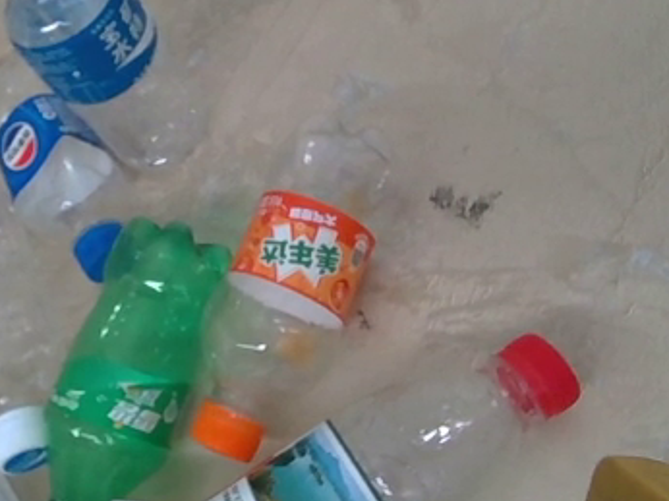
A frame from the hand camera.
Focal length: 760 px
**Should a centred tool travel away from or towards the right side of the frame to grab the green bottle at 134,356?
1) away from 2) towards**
1

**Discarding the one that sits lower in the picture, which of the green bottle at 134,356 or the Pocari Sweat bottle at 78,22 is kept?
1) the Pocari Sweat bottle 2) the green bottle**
1

